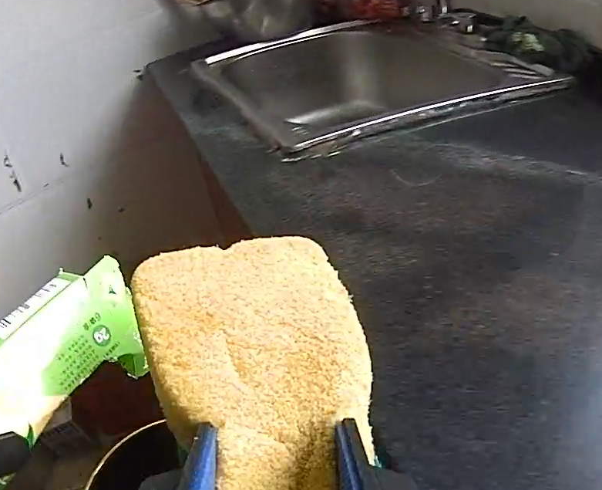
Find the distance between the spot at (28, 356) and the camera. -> About 16.7 cm.
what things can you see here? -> a yellow sponge in the gripper, a green and white package, a dark countertop, a metal sink with a faucet, and a pale wall.
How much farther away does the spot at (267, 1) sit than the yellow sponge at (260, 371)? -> About 64.3 cm.
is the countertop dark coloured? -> yes, it's dark
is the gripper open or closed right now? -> partly open, closed around something
